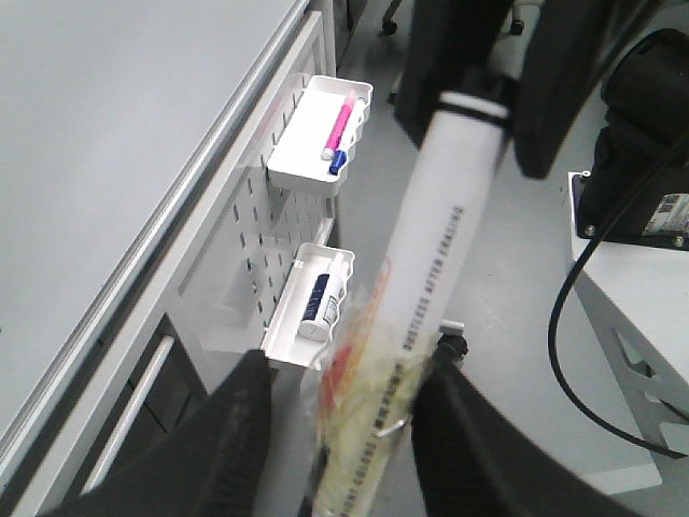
What gripper opening do I need for the small white tray located at (297, 167)?
9 cm

